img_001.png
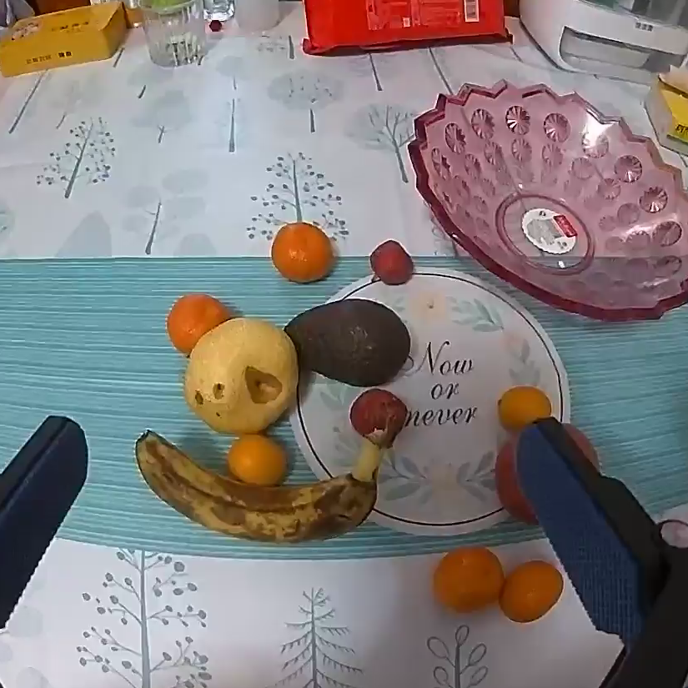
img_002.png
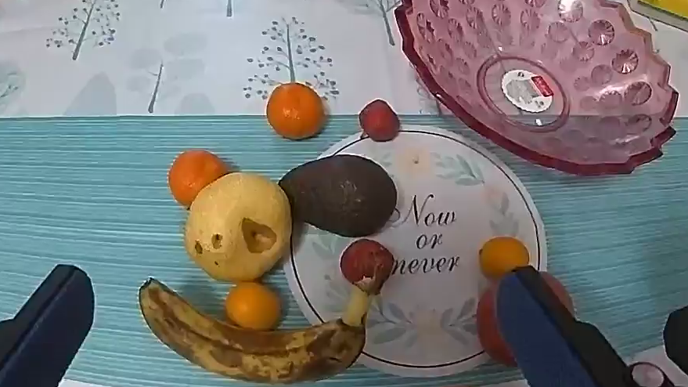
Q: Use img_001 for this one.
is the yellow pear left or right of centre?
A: Left
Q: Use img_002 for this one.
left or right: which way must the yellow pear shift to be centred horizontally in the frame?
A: Right
